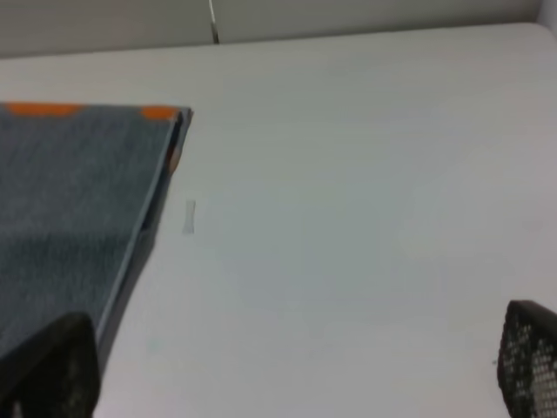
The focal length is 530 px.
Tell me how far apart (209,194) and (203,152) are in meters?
0.060

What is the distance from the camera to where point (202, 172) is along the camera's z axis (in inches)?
20.94

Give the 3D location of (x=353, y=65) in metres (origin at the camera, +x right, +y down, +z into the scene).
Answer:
(0.088, -0.172, 0.637)

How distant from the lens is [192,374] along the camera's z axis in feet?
1.304

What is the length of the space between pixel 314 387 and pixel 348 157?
0.791 ft

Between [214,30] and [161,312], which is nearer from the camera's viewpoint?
[161,312]

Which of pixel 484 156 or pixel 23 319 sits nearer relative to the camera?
pixel 23 319

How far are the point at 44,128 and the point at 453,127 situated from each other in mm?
433

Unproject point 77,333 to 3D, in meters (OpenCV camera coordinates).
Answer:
(-0.038, 0.023, 0.100)

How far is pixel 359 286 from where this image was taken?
0.439 m

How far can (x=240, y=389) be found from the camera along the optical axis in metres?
0.388

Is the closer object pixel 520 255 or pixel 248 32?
pixel 520 255

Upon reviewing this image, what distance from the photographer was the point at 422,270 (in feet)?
1.463

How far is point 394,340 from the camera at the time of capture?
407 mm

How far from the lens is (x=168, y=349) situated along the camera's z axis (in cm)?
41.2

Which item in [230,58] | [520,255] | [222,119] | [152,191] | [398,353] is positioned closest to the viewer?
[398,353]

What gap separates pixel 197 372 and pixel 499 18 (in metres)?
0.577

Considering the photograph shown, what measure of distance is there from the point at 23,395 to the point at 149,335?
0.352m

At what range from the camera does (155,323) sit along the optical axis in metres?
0.427

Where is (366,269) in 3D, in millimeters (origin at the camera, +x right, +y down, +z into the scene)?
(73, 51, 450)

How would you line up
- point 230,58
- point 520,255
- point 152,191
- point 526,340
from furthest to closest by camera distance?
point 230,58
point 152,191
point 520,255
point 526,340

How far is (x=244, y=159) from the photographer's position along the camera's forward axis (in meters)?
0.542

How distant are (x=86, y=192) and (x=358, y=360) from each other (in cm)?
29.4
